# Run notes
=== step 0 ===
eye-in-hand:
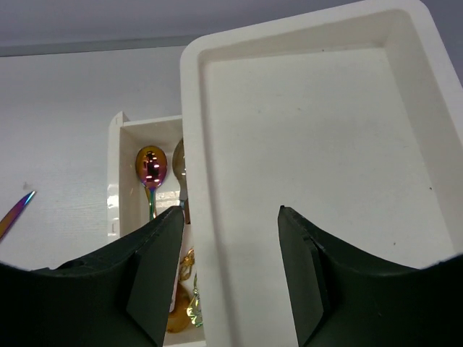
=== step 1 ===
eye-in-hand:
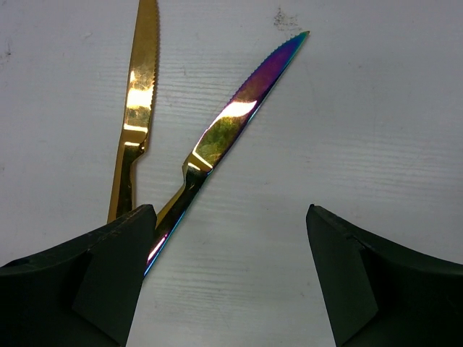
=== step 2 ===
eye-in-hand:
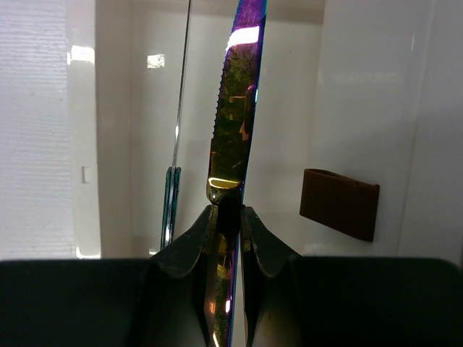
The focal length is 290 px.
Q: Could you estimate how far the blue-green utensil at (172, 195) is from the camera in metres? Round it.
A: The camera is separated from the blue-green utensil at (172, 195) by 0.22 m.
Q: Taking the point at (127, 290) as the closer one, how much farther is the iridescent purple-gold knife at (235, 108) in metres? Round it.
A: The depth offset of the iridescent purple-gold knife at (235, 108) relative to the point at (127, 290) is 0.10 m.
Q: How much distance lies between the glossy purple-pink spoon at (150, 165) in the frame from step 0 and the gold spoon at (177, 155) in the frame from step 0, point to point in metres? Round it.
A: The estimated distance from the gold spoon at (177, 155) in the frame from step 0 to the glossy purple-pink spoon at (150, 165) in the frame from step 0 is 0.04 m.
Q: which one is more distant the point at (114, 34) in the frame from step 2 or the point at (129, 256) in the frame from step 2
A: Comparing how far the point at (114, 34) in the frame from step 2 and the point at (129, 256) in the frame from step 2 are from the camera, the farther is the point at (129, 256) in the frame from step 2.
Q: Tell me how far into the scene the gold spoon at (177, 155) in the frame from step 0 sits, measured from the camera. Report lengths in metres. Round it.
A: Measured from the camera, the gold spoon at (177, 155) in the frame from step 0 is 0.35 m away.
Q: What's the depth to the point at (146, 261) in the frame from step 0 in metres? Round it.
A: The z-distance from the camera to the point at (146, 261) in the frame from step 0 is 0.09 m.
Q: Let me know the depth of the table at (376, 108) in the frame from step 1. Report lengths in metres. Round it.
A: The camera depth at the table at (376, 108) in the frame from step 1 is 0.18 m.
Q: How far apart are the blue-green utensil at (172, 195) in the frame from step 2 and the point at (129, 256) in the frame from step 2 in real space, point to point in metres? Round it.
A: The actual distance between the blue-green utensil at (172, 195) in the frame from step 2 and the point at (129, 256) in the frame from step 2 is close to 0.06 m.
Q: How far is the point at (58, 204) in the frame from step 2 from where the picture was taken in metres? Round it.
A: The point at (58, 204) in the frame from step 2 sits 0.22 m from the camera.
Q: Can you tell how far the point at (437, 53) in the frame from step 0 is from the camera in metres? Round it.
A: The range from the camera to the point at (437, 53) in the frame from step 0 is 0.21 m.
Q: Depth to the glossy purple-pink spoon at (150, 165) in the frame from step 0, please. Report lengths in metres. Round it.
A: Relative to the camera, the glossy purple-pink spoon at (150, 165) in the frame from step 0 sits at a depth of 0.35 m.
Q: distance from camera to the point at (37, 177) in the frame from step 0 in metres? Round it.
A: From the look of it, the point at (37, 177) in the frame from step 0 is 0.46 m from the camera.
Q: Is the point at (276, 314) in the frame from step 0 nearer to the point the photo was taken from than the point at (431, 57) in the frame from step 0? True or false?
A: true
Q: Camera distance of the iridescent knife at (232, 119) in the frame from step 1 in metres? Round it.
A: From the look of it, the iridescent knife at (232, 119) in the frame from step 1 is 0.18 m from the camera.
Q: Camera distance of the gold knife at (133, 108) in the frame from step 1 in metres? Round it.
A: The estimated depth of the gold knife at (133, 108) in the frame from step 1 from the camera is 0.19 m.
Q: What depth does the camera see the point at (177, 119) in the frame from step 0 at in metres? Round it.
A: The camera depth at the point at (177, 119) in the frame from step 0 is 0.33 m.
